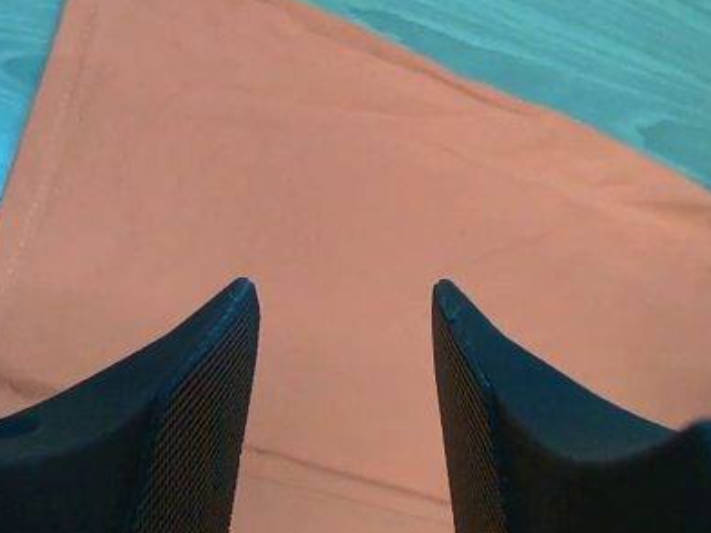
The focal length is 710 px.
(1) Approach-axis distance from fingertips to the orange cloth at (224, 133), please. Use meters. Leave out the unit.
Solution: 0.147
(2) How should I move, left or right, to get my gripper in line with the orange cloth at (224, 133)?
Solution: left
